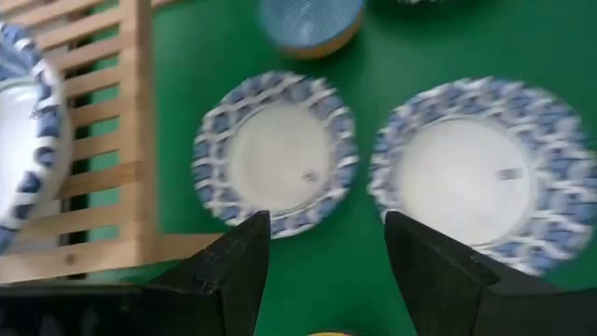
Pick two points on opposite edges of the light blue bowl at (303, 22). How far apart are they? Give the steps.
Actual size: about 9.9 cm
Edges: (263, 24), (352, 24)
Apparent size = 352 - 263 = 89 px
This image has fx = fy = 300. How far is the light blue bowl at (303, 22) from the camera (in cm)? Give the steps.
Distance = focal length * actual size / apparent size = 300 * 9.9 / 89 = 33.4 cm
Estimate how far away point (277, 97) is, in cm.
35.7
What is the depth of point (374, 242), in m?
0.319
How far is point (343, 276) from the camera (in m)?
0.320
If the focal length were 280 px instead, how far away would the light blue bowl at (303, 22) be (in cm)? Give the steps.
Distance = focal length * actual size / apparent size = 280 * 9.9 / 89 = 31.1 cm
